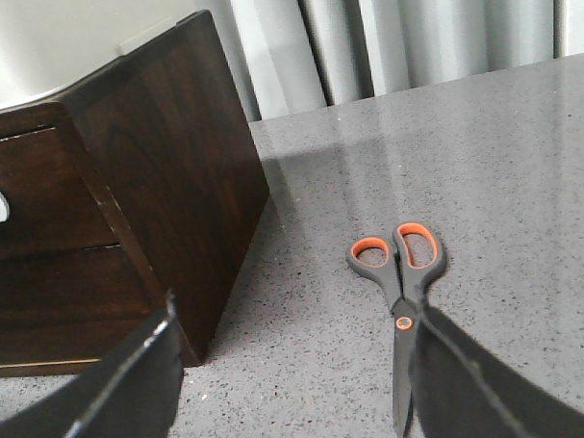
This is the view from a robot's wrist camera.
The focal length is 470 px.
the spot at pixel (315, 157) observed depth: 23.7 inches
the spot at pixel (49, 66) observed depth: 10.2 inches
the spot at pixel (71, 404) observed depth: 2.8 inches
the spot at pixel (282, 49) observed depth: 27.7 inches
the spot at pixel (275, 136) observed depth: 27.5 inches
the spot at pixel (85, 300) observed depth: 13.0 inches
